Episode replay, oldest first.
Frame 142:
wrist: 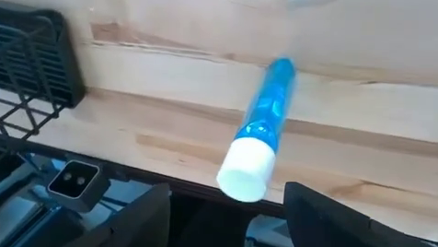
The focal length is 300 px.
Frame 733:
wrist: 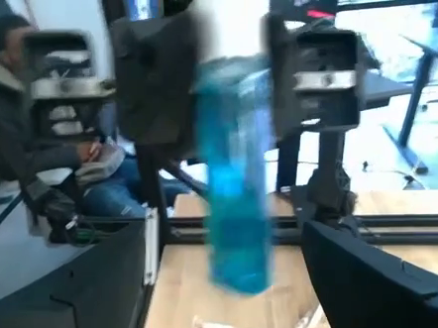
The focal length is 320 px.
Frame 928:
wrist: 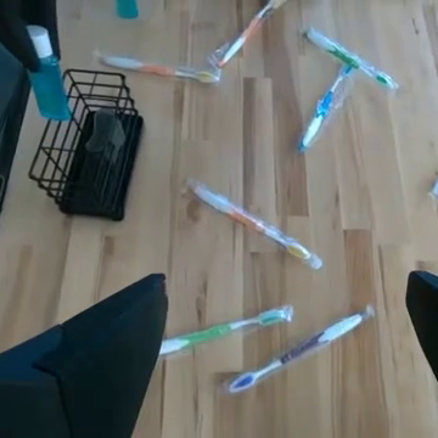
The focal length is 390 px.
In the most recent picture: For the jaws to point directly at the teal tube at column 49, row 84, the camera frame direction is up.
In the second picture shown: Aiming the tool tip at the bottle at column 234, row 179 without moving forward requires 0.00 meters to the right and 0.02 meters up.
